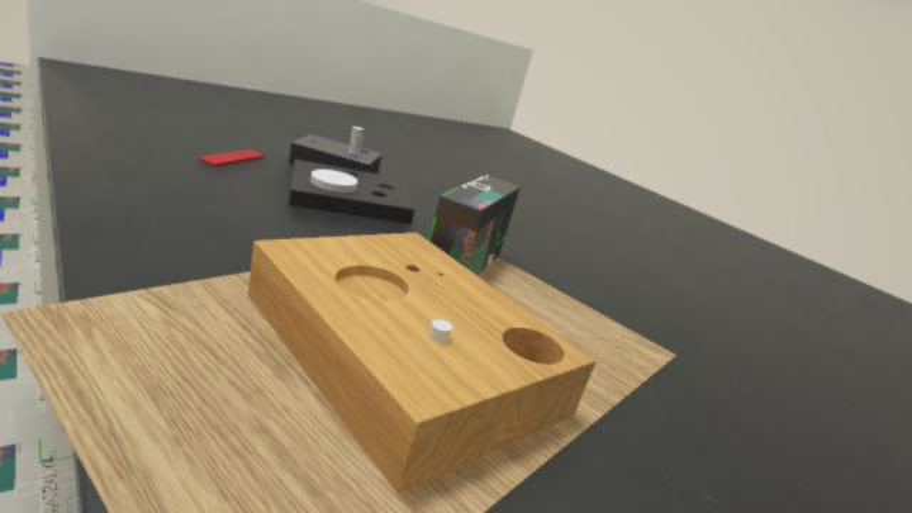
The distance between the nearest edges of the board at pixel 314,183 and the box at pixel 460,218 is 7 cm.
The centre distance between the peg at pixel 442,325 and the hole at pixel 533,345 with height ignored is 6 cm.
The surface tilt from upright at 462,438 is 0°.
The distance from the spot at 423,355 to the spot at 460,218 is 18 cm.
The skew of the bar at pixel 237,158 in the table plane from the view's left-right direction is 71°.
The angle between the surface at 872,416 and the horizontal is 0°.
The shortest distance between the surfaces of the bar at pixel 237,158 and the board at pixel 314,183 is 6 cm.
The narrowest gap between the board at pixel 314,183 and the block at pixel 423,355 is 13 cm.
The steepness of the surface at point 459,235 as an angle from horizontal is 90°.
